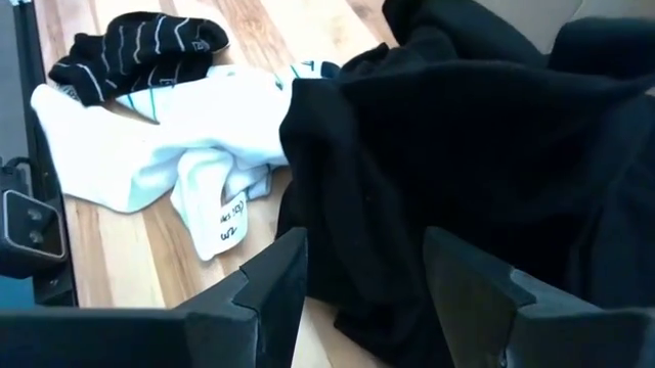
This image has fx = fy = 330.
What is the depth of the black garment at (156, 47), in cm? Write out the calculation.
True size ≈ 16.2 cm
Edge pixels: (49, 74), (223, 31)
Apparent size = √((223 - 49)² + (74 - 31)²) = 179 px
Depth = focal length × true size / apparent size = 330 × 16.2 / 179 = 29.9 cm
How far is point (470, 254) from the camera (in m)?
0.083
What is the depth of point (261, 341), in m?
0.059
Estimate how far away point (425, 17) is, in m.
0.179
